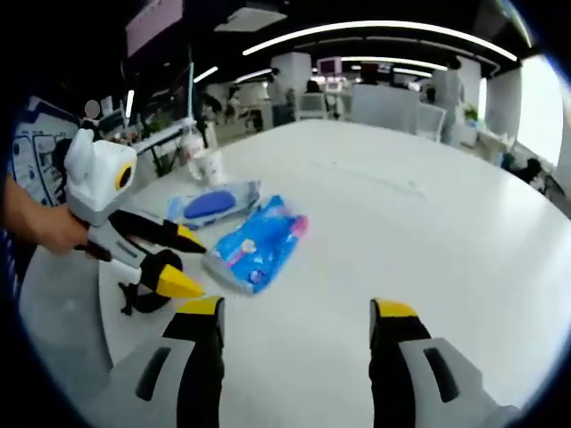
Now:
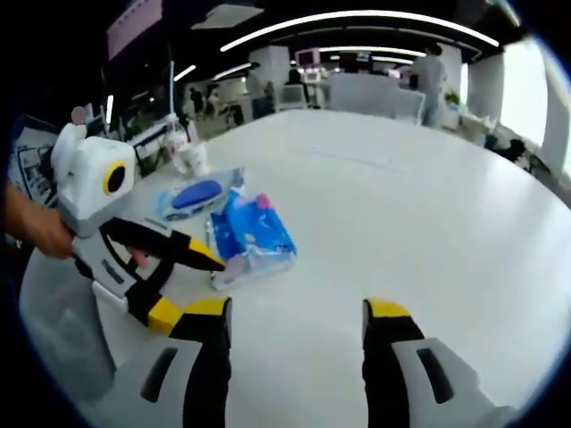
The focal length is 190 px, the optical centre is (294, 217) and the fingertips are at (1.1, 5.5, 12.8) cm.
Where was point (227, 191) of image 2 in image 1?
[242, 205]
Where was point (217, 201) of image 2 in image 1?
[230, 215]
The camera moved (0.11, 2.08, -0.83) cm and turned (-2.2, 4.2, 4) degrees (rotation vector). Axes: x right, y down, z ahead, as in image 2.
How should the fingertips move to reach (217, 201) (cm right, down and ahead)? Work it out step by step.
In image 1: (230, 215)
Lens distortion: small
Without the rotation = (230, 215) rotated by (2.2, -4.2, -4) degrees = (214, 213)
Shift in y = 213 - 201 = 12 px
Pixels from centre = 213 - 217 = -4 px
Depth = (focal length · move down - pixels from centre · move ahead) / shift = (190 · 2.08 - (-4) · (-0.83)) / 12 = (395.2 - 3.32) / 12 = 391.88 / 12 = 32.7 cm
Right of the camera ≈ -14.1 cm
Down from the camera ≈ -2.8 cm
From the fingertips = (right, down, depth) - fingertips = (-14.1, -2.8, 32.7) - (1.1, 5.5, 12.8) = (-15.2, -8.3, 19.9) cm
Between the fingers? no
